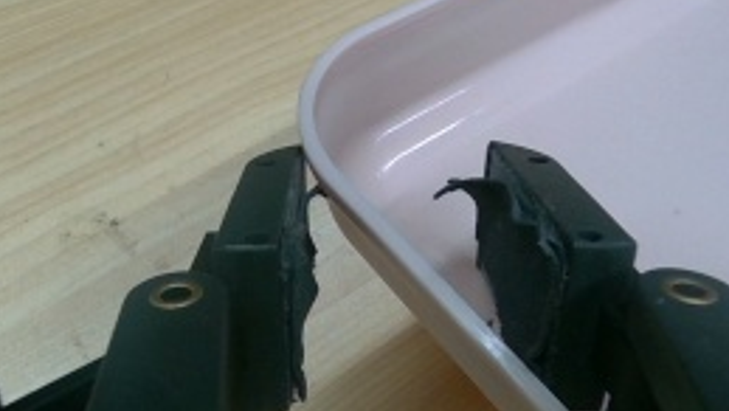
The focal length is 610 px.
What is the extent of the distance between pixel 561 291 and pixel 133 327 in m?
0.056

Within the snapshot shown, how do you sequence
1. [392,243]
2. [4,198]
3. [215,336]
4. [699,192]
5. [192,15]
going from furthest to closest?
[192,15] > [4,198] > [699,192] > [392,243] > [215,336]

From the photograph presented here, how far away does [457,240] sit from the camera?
150 mm

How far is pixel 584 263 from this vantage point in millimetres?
82

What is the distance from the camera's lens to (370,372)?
0.177 meters

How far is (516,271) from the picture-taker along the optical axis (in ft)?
0.327

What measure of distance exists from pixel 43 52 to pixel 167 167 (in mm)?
69

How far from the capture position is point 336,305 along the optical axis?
18.5 cm

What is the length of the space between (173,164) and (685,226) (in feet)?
0.511

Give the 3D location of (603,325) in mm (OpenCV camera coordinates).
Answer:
(33, 17, 85)

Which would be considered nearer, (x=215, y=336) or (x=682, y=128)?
(x=215, y=336)

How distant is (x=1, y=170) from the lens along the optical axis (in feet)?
0.638

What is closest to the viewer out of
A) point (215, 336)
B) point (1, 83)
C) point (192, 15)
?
point (215, 336)

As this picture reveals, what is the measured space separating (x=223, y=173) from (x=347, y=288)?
0.188 feet

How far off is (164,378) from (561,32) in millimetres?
161

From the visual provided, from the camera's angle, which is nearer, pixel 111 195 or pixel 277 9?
pixel 111 195

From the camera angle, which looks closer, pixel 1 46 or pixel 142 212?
pixel 142 212

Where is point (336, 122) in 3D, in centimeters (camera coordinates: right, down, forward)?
(-0.7, -2.0, 14.6)

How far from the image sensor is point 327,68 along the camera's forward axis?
0.127 meters

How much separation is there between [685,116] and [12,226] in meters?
0.205

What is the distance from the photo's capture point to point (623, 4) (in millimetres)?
192

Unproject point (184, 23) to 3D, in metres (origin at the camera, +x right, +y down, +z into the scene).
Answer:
(-0.069, -0.070, 0.234)

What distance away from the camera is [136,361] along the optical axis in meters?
0.064
